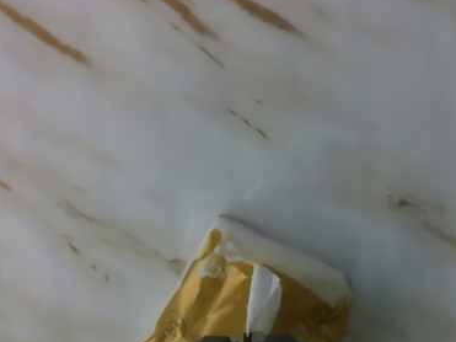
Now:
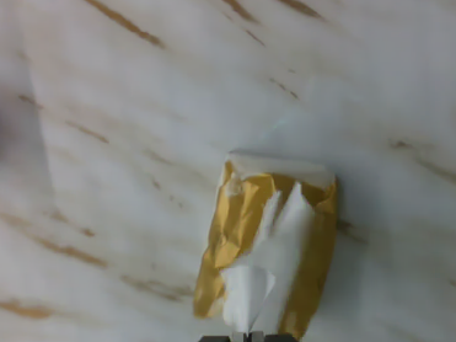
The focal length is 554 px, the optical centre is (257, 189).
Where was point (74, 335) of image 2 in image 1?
out of view
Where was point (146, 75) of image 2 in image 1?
[67, 102]
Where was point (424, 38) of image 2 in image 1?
[435, 65]
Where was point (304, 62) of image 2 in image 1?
[276, 91]
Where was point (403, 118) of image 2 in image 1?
[407, 169]
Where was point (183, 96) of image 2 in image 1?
[115, 132]
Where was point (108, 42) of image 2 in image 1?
[17, 57]
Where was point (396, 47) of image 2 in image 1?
[398, 75]
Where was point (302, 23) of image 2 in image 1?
[275, 41]
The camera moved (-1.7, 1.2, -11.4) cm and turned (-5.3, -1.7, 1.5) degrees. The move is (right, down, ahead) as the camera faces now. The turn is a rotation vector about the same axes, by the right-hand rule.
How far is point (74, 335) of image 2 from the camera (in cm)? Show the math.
Match in image 1: out of view, so can't triangulate
Depth by eye ≈ 50.6 cm
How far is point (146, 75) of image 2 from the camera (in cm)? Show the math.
Match in image 1: (67, 102)
Lens distortion: small
Without the rotation = (67, 102) rotated by (5.3, 1.7, -1.5) degrees = (79, 55)
Disparity in x = 79 - 146 = -67 px
Pixels from centre = 79 - 257 = -178 px
Depth = (focal length * move right - pixels from centre * move ahead) / disparity = (554 * (-1.7) - (-178) * (-11.4)) / (-67) = (-941.8 - 2029.2) / (-67) = -2971 / (-67) = 44.3 cm
